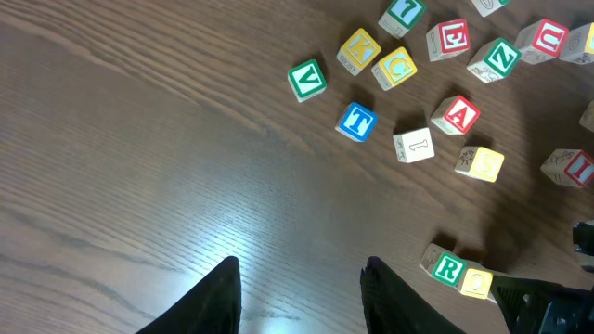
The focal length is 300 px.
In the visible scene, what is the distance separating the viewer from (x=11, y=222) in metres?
0.330

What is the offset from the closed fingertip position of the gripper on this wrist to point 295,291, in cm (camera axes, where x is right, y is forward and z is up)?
(-0.3, 25.1, -10.9)

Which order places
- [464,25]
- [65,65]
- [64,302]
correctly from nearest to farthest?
[464,25]
[65,65]
[64,302]

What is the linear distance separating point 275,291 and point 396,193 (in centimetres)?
17.8

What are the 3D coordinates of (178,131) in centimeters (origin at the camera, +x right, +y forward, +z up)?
(-13.1, 32.6, 3.9)

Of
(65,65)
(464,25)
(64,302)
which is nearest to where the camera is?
(464,25)

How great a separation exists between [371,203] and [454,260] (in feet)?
0.339

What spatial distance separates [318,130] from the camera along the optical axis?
1.083 feet

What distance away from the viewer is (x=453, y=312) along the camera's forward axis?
354 millimetres

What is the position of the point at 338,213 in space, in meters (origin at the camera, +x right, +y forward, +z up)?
(0.044, 0.339, -0.052)

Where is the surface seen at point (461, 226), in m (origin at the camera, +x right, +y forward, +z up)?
(0.187, 0.345, -0.068)

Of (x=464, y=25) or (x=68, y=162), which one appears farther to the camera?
(x=68, y=162)

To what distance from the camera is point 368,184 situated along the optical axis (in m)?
0.337

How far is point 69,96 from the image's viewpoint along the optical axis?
1.048 feet

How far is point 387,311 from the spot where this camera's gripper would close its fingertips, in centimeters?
3.2

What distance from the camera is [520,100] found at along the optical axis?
333 millimetres

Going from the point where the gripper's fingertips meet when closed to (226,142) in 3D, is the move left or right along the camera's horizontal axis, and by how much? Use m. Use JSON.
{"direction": "left", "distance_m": 0.078}

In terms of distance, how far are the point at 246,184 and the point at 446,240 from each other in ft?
0.781

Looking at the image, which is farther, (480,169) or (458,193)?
(458,193)

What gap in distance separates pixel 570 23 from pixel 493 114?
0.416ft

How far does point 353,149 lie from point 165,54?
0.226 m

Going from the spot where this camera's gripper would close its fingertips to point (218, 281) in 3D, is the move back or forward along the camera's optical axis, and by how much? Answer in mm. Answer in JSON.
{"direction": "back", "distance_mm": 21}

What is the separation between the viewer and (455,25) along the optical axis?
0.965 feet

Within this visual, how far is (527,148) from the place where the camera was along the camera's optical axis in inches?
13.32

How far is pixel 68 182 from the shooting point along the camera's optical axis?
1.074ft

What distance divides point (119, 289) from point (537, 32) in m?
0.522
